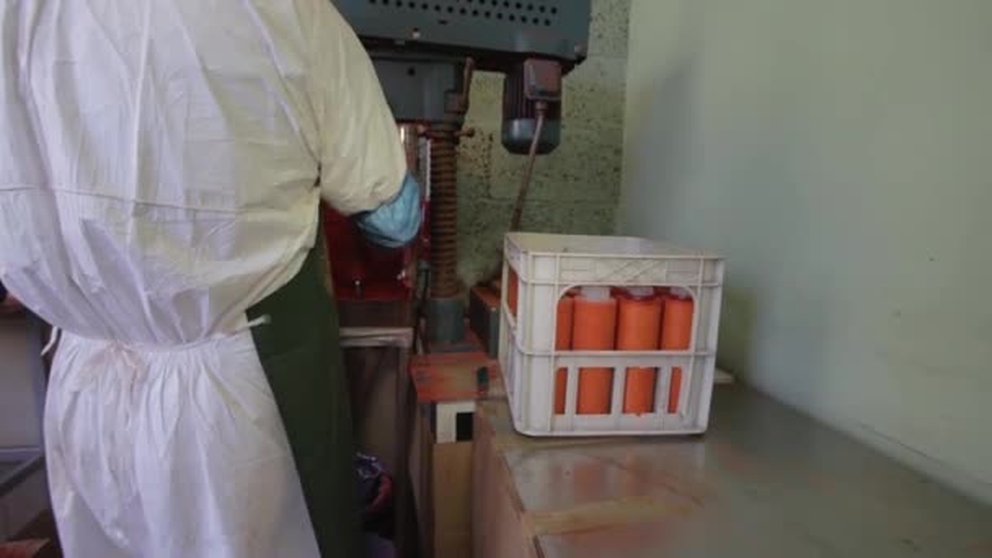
- What is the depth value of the point at (816, 90)?
[1] 0.68 metres
[2] 1.09 metres
- 2
- What is the depth value of the point at (159, 33)?
[1] 0.08 metres
[2] 0.79 metres
[3] 0.17 metres
[4] 0.36 metres
- 2
- What is the depth value of the point at (955, 80)?
[1] 0.11 metres
[2] 0.43 metres
[3] 0.21 metres
[4] 0.86 metres
- 4
- What is the depth value of the orange cylinder in crate near (594, 340)?
[1] 0.95 metres
[2] 2.04 metres
- 1
- What is the depth value of the white plastic crate near (609, 270)?
[1] 1.50 metres
[2] 0.93 metres
[3] 0.57 metres
[4] 2.44 metres
- 2
- What is the depth value of the blue rubber glove?
[1] 0.65 metres
[2] 1.07 metres
- 2
